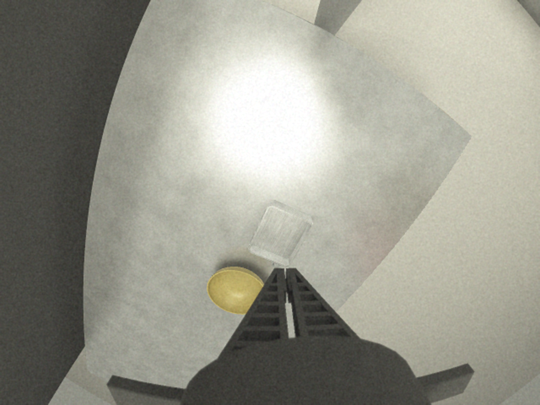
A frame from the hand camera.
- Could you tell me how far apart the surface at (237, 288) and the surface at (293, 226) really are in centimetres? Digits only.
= 21.0
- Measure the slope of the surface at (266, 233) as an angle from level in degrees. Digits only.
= 0
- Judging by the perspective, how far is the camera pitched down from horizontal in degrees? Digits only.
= 65
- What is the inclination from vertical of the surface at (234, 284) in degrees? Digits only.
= 90
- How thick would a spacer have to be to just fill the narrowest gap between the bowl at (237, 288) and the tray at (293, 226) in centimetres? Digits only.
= 4.2
